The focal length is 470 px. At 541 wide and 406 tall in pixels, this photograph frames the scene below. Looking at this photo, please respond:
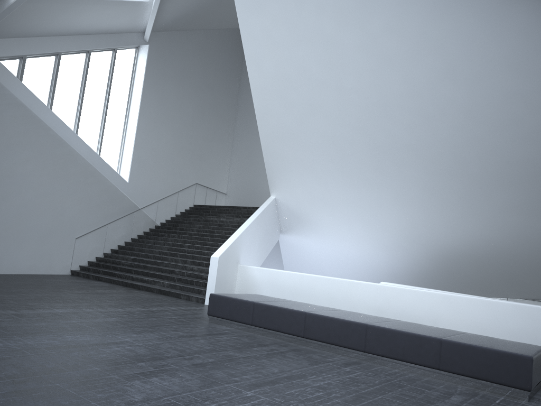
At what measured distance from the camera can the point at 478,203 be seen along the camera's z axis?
461 inches

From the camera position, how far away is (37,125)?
14.7 meters

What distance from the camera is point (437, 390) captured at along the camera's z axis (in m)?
5.98

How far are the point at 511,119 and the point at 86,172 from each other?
1356cm

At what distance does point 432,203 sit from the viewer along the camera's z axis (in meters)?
12.8

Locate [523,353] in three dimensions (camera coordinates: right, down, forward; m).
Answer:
(3.29, 1.96, 6.10)

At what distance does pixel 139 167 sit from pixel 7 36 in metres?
7.20

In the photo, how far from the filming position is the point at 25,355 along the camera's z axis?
5.37 m

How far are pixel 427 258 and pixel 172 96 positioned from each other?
13.3 metres

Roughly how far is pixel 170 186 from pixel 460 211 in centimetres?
1349

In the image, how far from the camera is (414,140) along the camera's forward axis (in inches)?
461

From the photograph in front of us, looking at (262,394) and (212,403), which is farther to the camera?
(262,394)

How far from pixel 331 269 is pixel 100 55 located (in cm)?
1228

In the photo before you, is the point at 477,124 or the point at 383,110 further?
the point at 383,110

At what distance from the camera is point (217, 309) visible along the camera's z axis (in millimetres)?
9231

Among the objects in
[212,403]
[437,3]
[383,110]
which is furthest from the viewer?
[383,110]

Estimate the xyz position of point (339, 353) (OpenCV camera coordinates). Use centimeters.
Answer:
(112, 244, 758)

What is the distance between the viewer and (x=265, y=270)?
13453 millimetres

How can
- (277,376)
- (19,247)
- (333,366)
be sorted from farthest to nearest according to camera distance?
(19,247) > (333,366) > (277,376)

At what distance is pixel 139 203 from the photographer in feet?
64.4

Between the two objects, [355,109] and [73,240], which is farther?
[73,240]

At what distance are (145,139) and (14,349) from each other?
15.0 m

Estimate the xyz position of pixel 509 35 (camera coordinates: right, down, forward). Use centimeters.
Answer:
(436, -307, 857)
